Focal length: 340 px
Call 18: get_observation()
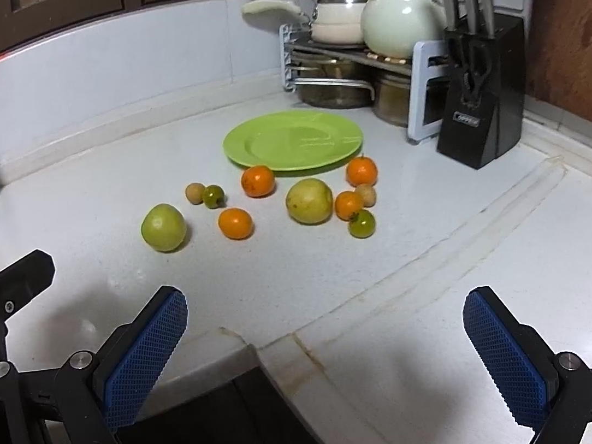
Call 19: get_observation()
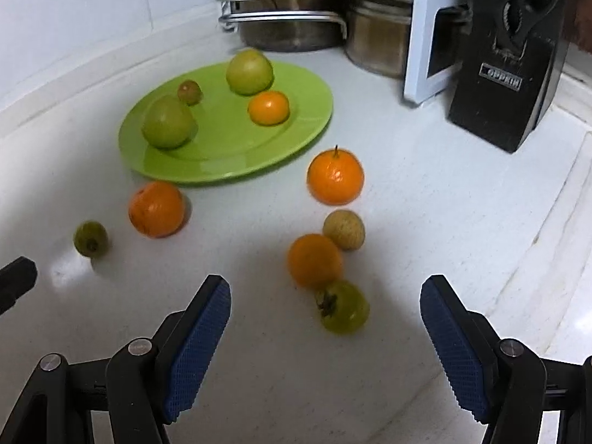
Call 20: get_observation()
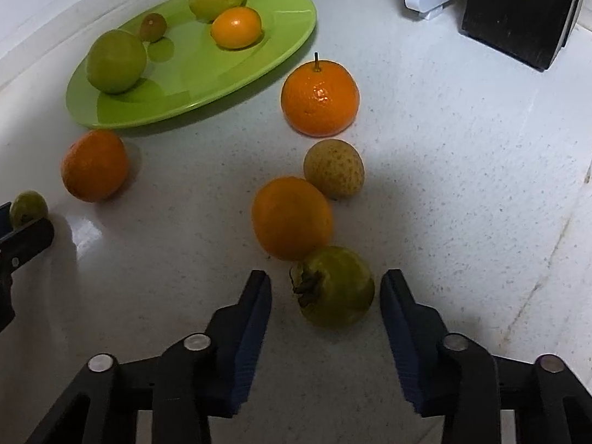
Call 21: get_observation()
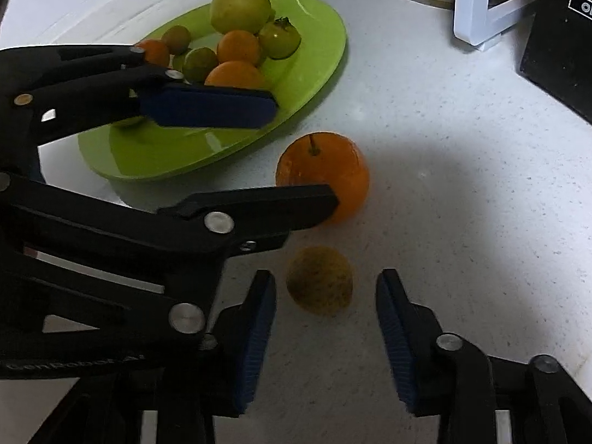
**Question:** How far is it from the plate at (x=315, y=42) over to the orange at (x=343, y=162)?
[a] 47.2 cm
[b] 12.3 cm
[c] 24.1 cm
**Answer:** b

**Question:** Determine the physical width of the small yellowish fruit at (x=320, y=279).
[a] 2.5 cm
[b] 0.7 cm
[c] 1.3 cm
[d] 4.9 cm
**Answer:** a

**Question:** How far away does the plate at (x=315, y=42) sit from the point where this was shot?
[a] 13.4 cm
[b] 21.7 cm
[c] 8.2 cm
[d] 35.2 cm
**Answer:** b

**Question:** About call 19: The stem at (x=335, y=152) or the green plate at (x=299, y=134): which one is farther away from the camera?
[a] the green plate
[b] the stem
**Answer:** a

